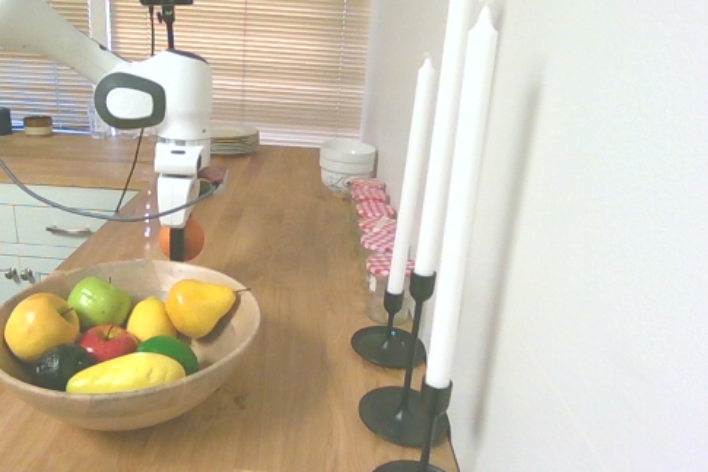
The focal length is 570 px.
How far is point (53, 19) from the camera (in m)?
0.89
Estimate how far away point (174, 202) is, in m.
0.84
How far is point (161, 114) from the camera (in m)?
0.86
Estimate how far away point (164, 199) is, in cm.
84.2
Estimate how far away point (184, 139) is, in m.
0.88
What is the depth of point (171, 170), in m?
0.84
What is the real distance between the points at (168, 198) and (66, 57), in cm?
30.9
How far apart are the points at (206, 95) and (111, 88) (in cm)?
13.9
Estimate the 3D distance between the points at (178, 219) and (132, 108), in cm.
17.8
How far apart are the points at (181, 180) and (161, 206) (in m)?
0.05
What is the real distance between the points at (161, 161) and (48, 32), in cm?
28.0
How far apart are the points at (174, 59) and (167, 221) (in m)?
0.24
